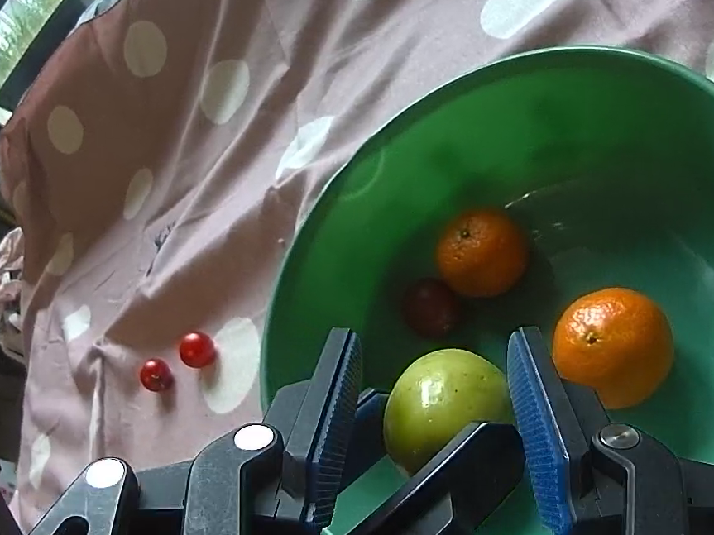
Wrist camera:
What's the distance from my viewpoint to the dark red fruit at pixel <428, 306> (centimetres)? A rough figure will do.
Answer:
24
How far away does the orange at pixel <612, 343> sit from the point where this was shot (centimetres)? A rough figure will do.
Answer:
16
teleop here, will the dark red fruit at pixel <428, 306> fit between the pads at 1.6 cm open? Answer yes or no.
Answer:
No
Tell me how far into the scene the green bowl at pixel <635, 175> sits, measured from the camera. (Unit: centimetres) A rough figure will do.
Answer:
22
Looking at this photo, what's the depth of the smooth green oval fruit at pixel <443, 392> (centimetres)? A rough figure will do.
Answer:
12
